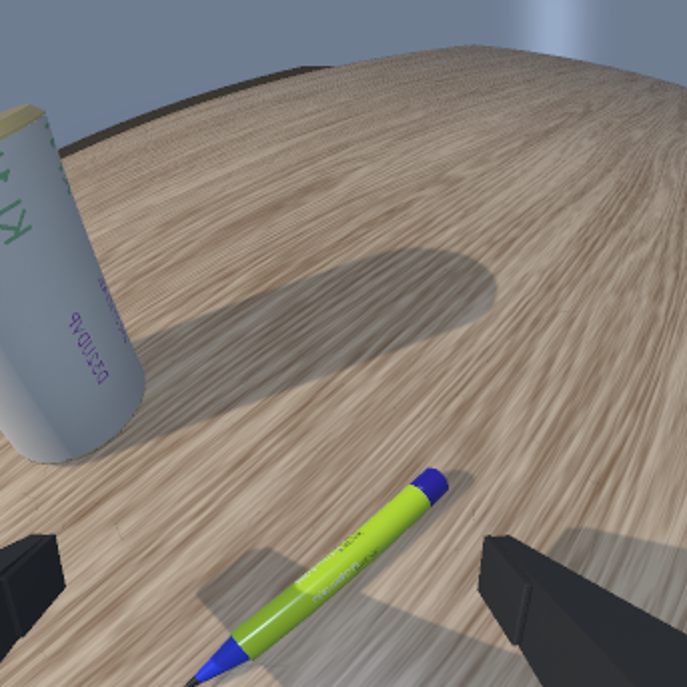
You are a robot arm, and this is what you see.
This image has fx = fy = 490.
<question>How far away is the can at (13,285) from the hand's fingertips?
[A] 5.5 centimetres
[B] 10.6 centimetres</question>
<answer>B</answer>
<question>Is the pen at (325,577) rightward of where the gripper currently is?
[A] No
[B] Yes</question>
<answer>B</answer>
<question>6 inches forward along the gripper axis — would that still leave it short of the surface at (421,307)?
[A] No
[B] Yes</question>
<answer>A</answer>
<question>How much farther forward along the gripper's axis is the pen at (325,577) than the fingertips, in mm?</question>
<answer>12 millimetres.</answer>
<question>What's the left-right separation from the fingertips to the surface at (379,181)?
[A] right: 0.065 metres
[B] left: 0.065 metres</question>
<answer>A</answer>
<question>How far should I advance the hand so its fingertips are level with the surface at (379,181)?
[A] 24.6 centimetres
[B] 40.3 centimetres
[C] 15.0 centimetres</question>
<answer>A</answer>
